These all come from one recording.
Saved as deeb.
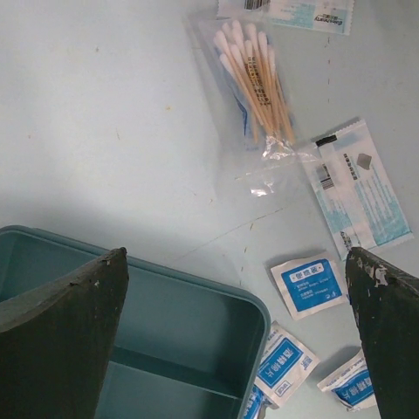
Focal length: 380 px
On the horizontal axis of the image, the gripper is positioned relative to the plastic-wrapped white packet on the left.
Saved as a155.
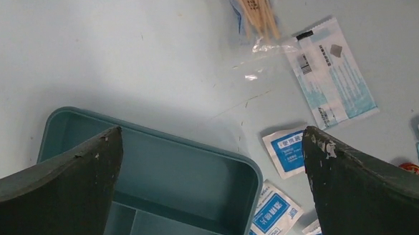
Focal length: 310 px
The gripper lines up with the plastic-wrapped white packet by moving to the right.
